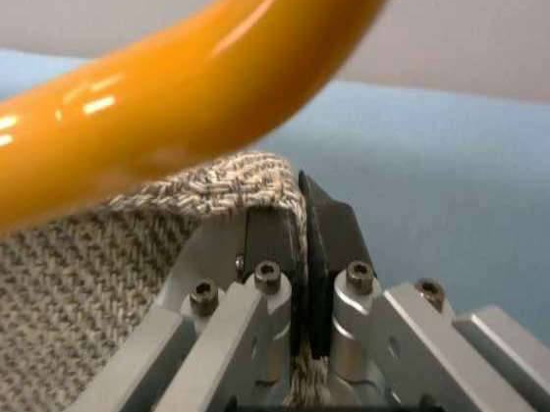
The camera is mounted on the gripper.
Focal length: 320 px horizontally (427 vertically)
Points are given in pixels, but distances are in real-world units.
How far off is pixel [540, 143] from pixel [467, 245]? Answer in a sentence.

It comes to 11.1cm.

Determine whether pixel [500, 146] or pixel [364, 78] is closer to the camera. Tell me briefly.

Pixel [500, 146], by the look of it.

how far is pixel [490, 256] from pixel [530, 10] in real life
Answer in a sentence.

It's about 23.4cm.

What's the camera depth reading for pixel [540, 143]? Answer in a sentence.

Pixel [540, 143] sits about 35.0cm away.

i need the depth for pixel [157, 18]
Tell me briefly.

Maybe 55.3cm.

How far do you reckon pixel [157, 18] is from pixel [364, 78]? Tell me briefly.

approx 36.7cm

distance camera pixel [530, 10]
Answer in a sentence.

It's 39.8cm away.

Would you say pixel [467, 245] sits under 97cm away from the camera?

yes

